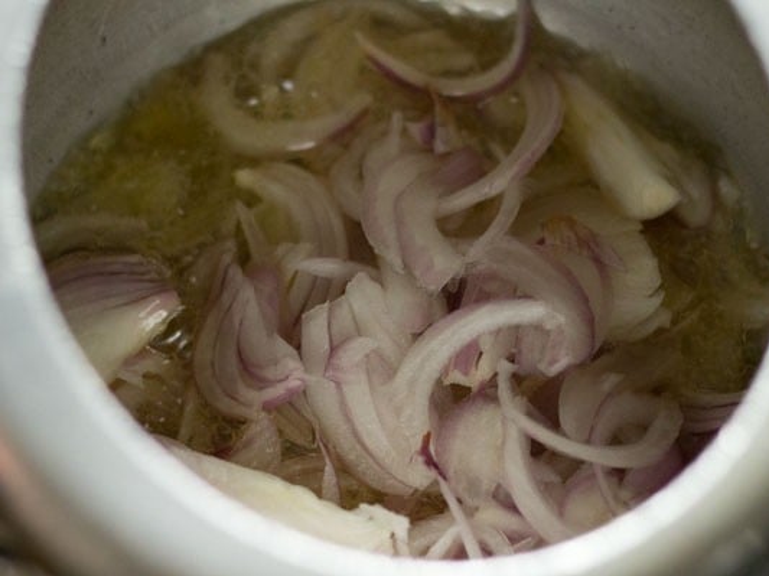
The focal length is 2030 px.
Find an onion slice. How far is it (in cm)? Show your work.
Pixel: (296, 503)
Opposite edges: (160, 439), (397, 540)
Apparent size = sqrt((397 - 160)**2 + (540 - 439)**2) = 258 px
Physical size ~ 4.8 cm
Depth = focal length * physical size / apparent size = 2030 * 4.8 / 258 = 37.8 cm
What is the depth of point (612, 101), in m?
0.446
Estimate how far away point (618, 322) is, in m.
0.418
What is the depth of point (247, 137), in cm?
43.7
